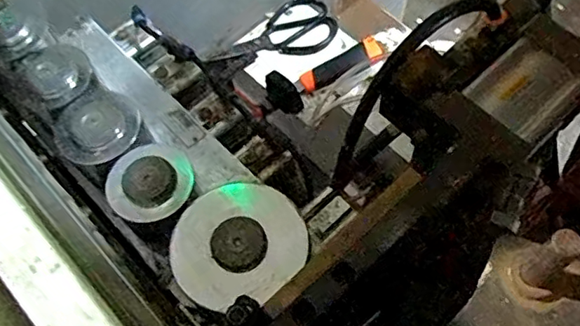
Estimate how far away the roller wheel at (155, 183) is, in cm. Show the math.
Edge pixels: (105, 183), (194, 183)
Physical size ≈ 6.8 cm
Apparent size = 194 - 105 = 89 px
Focal length ≈ 540 px
Depth = focal length × physical size / apparent size = 540 × 6.8 / 89 = 41.3 cm
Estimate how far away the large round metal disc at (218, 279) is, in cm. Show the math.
Edge pixels: (169, 247), (309, 247)
Physical size ≈ 9.9 cm
Apparent size = 309 - 169 = 140 px
Depth = focal length × physical size / apparent size = 540 × 9.9 / 140 = 38.2 cm
